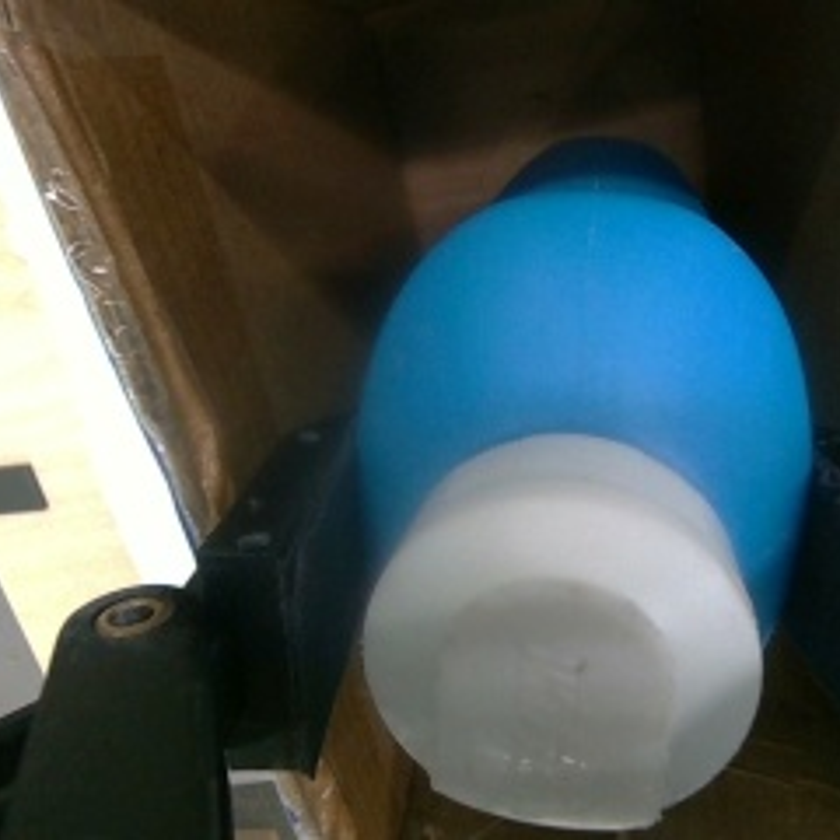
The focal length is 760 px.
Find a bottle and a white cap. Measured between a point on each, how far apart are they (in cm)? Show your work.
Bottle: pixel (586, 418), depth ≈ 7.3 cm
White cap: pixel (565, 649), depth ≈ 6.1 cm
Offset across the image ≈ 1.9 cm
Depth offset = 7.3 - 6.1 = 1.2 cm
Distance = √(offset across the image² + depth offset²) = √(1.9² + 1.2²) = 2.2 cm
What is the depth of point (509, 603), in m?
0.061
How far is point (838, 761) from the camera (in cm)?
13.1
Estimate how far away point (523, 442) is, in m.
0.071
